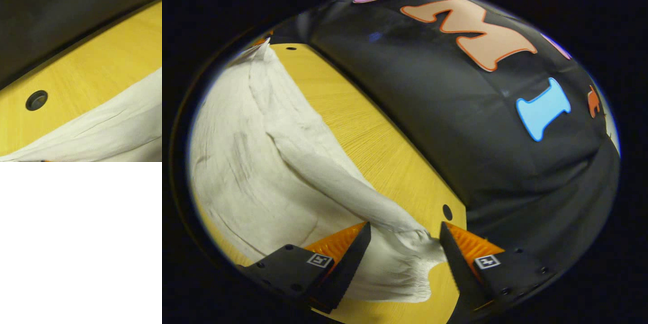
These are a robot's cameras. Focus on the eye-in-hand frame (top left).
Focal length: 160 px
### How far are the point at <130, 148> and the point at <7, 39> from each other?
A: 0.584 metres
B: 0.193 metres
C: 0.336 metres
C

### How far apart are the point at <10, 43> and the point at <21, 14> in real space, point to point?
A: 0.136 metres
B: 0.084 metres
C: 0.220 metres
B

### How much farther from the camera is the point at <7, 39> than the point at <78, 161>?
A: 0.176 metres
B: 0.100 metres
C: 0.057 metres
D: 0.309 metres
A

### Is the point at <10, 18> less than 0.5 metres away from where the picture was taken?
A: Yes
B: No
A

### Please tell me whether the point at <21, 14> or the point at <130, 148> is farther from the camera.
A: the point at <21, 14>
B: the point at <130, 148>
A

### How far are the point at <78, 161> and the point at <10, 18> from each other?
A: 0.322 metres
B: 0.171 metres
A

